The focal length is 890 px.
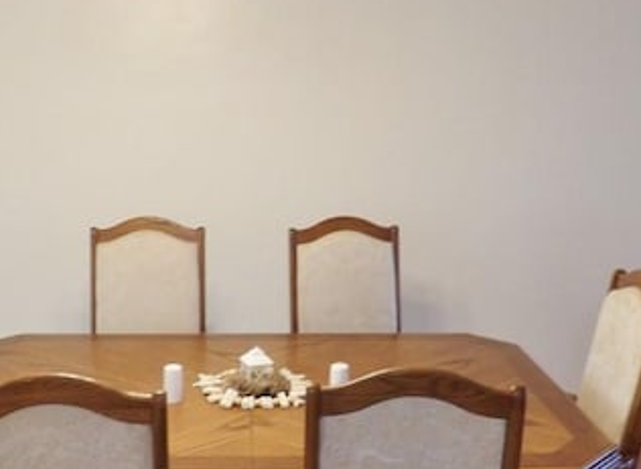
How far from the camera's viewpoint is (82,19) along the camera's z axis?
10.9 ft

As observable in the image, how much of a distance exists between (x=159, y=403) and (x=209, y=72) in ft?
7.00

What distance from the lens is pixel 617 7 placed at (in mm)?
3571

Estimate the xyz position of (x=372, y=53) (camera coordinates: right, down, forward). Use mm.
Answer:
(200, -702, 3484)

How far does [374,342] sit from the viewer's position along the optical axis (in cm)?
278

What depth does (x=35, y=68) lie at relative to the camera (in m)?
3.35

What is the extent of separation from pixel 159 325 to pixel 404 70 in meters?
1.39

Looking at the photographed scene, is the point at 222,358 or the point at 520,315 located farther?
the point at 520,315

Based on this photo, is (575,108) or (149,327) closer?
(149,327)

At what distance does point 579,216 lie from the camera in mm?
3693

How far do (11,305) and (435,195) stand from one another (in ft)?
5.74

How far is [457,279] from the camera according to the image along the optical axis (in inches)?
144

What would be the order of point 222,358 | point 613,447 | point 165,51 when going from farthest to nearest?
point 165,51, point 222,358, point 613,447

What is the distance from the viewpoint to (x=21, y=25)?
131 inches

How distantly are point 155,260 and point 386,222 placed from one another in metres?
1.02

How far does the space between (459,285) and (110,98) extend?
1582 mm

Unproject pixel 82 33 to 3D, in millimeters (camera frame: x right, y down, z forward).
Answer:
(-901, -758, 3344)

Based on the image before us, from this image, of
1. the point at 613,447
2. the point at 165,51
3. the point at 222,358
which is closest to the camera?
the point at 613,447

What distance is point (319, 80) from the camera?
348cm

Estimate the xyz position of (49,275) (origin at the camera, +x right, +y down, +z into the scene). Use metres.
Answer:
(-1.07, 0.16, 3.49)

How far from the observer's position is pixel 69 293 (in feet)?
11.5

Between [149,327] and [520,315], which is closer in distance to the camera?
[149,327]

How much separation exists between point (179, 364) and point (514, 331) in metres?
1.73
